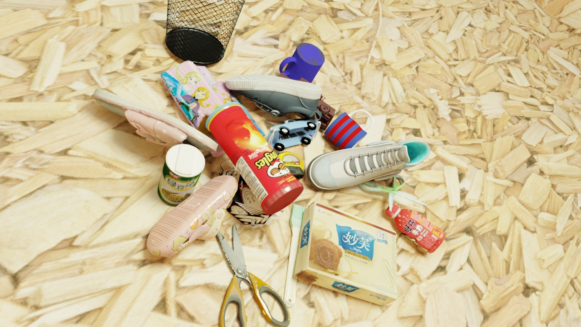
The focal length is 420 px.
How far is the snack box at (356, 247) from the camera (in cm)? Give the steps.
Opposite edges: (299, 239), (397, 271)
Real size parallel to the image plane ~ 20.9 cm
Size in the image = sqrt((397 - 299)**2 + (271 - 239)**2) = 103 px
Distance from the camera = focal length * real size / size in the image = 420 * 20.9 / 103 = 85.2 cm
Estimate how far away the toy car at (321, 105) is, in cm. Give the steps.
Opposite edges: (282, 73), (325, 129)
Real size parallel to the image plane ~ 17.8 cm
Size in the image = sqrt((325 - 282)**2 + (129 - 73)**2) = 71 px
Distance from the camera = focal length * real size / size in the image = 420 * 17.8 / 71 = 105.3 cm
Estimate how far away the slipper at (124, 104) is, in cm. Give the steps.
Opposite edges: (93, 93), (218, 146)
Real size parallel to the image plane ~ 25.9 cm
Size in the image = sqrt((218 - 93)**2 + (146 - 93)**2) = 136 px
Distance from the camera = focal length * real size / size in the image = 420 * 25.9 / 136 = 80.0 cm
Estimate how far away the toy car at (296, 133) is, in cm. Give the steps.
Opposite edges: (266, 139), (319, 126)
Real size parallel to the image plane ~ 12.7 cm
Size in the image = sqrt((319 - 266)**2 + (139 - 126)**2) = 55 px
Distance from the camera = focal length * real size / size in the image = 420 * 12.7 / 55 = 97.0 cm
